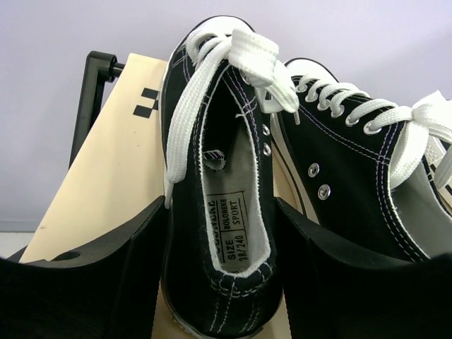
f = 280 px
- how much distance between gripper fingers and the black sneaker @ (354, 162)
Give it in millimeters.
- 77mm.
